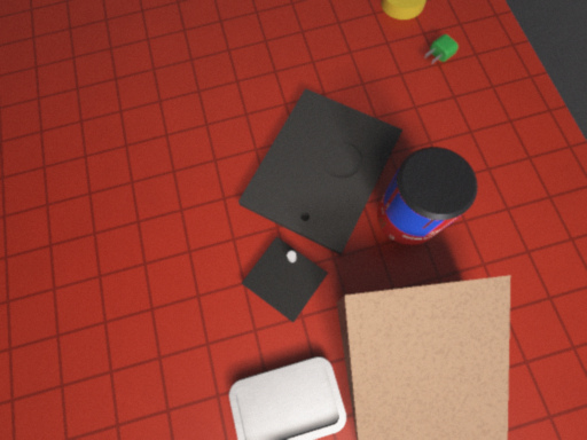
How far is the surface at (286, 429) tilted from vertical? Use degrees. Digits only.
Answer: 90
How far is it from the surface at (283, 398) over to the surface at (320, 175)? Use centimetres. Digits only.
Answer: 25.3
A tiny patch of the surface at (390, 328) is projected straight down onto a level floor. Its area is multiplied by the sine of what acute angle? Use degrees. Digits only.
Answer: 60
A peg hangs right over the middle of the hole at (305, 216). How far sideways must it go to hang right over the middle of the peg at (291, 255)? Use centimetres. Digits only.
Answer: 5.1
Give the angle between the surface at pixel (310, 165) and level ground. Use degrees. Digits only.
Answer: 0
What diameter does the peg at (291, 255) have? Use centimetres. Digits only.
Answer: 1.0
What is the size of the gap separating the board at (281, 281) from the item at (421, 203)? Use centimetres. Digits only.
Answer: 8.3
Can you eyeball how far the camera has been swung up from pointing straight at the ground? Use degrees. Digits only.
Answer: 17
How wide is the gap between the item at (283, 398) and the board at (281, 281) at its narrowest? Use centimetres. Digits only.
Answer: 4.1
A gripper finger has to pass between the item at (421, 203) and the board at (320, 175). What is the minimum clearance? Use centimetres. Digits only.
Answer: 1.3
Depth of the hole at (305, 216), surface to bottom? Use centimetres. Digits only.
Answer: 1.0
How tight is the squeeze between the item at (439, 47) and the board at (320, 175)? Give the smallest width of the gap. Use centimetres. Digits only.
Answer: 11.2
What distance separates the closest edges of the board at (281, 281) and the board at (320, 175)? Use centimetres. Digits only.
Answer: 1.6
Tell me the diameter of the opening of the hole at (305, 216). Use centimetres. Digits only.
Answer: 1.1
